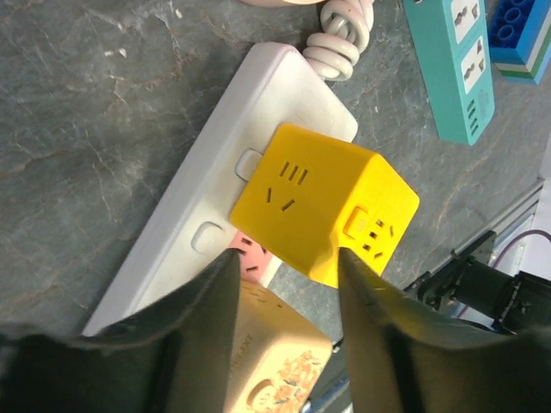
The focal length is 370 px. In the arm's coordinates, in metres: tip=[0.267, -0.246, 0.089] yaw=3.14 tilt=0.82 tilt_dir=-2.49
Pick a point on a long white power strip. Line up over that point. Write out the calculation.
Long white power strip: at (276, 94)
Spot straight below the gripper: (221, 213)
Gap right in the picture ≈ 0.035 m
Gap up in the picture ≈ 0.054 m
Picture right, in the arm's axes = (cos(yaw), sin(yaw)) = (cos(3.14), sin(3.14)) = (-1.000, 0.002)
Picture up, in the arm's axes = (-sin(yaw), cos(yaw)) = (-0.002, -1.000)
Move = gap right × picture right + gap up × picture up = 0.035 × (-1.000, 0.002) + 0.054 × (-0.002, -1.000) = (-0.035, -0.054) m
Target = tip + move = (0.267, -0.246) + (-0.035, -0.054) = (0.232, -0.300) m
Length of the move = √((-0.035)² + (-0.054)²) = 0.064 m
Lined up before moving (within 0.02 m)? 0.064 ≥ 0.02, so no
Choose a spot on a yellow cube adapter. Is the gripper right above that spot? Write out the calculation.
Yellow cube adapter: at (327, 200)
Spot straight below the gripper: (221, 213)
Gap right in the picture ≈ 0.022 m
Gap up in the picture ≈ 0.018 m
Picture right, in the arm's axes = (cos(yaw), sin(yaw)) = (cos(3.14), sin(3.14)) = (-1.000, 0.002)
Picture up, in the arm's axes = (-sin(yaw), cos(yaw)) = (-0.002, -1.000)
Move = gap right × picture right + gap up × picture up = 0.022 × (-1.000, 0.002) + 0.018 × (-0.002, -1.000) = (-0.022, -0.018) m
Target = tip + move = (0.267, -0.246) + (-0.022, -0.018) = (0.245, -0.264) m
Length of the move = √((-0.022)² + (-0.018)²) = 0.028 m
Lined up (within 0.02 m)? 0.028 ≥ 0.02, so no
